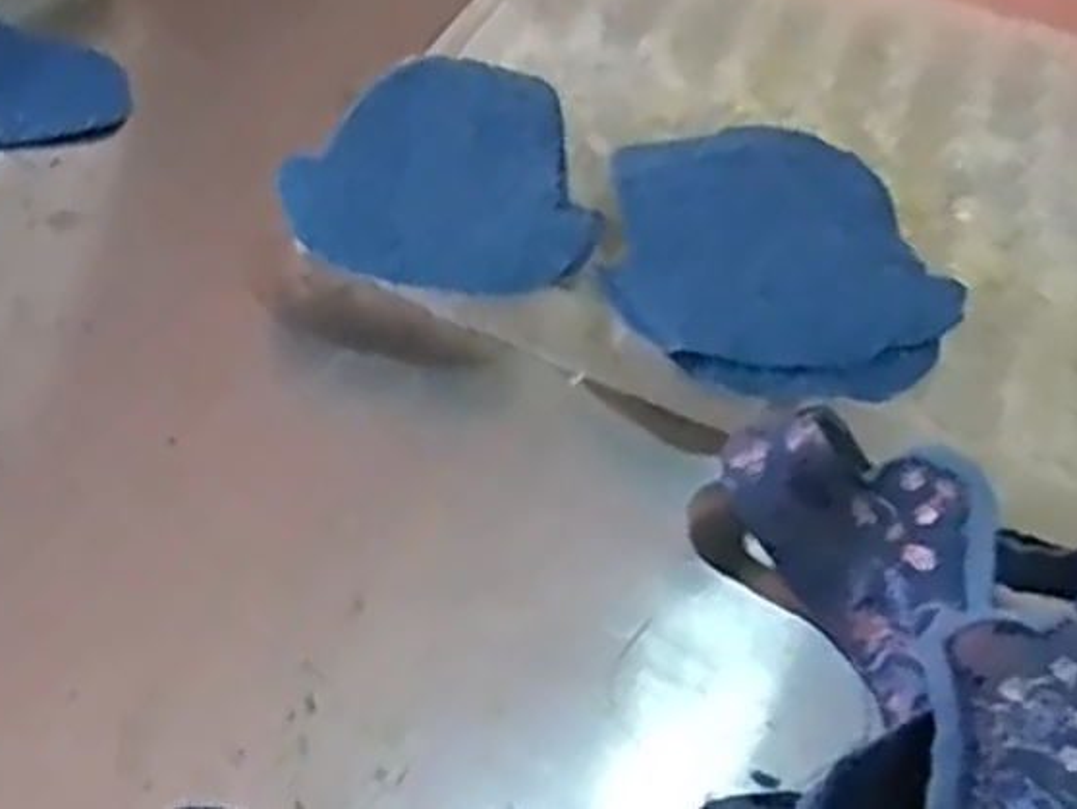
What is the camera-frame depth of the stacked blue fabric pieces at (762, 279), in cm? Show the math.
Edge pixels: (603, 286), (965, 288)
Physical span across the view ~ 15.6 cm
Span in the image = sqrt((965 - 603)**2 + (288 - 286)**2) = 362 px
Focal length ~ 1300 px
Distance from the camera = focal length * physical span / span in the image = 1300 * 15.6 / 362 = 56.0 cm
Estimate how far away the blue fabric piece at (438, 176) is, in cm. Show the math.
Edge pixels: (287, 219), (599, 219)
Physical span across the view ~ 13.5 cm
Span in the image = 599 - 287 = 312 px
Distance from the camera = focal length * physical span / span in the image = 1300 * 13.5 / 312 = 56.2 cm
